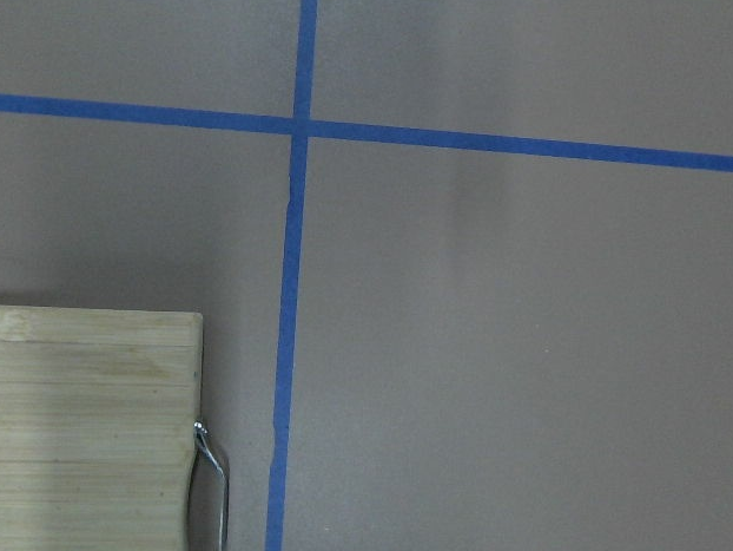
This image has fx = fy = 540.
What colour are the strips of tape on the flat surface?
Blue
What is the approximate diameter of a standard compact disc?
About 12 centimetres
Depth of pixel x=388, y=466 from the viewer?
33.9 cm
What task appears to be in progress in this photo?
No clear task is visible
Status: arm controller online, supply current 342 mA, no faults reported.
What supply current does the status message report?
342 mA
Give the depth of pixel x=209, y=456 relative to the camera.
31.7 cm
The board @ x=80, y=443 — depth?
30.5 cm
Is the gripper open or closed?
This cannot be determined, as no gripper fingers are visible in the photo.
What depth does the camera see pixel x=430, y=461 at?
34.1 cm
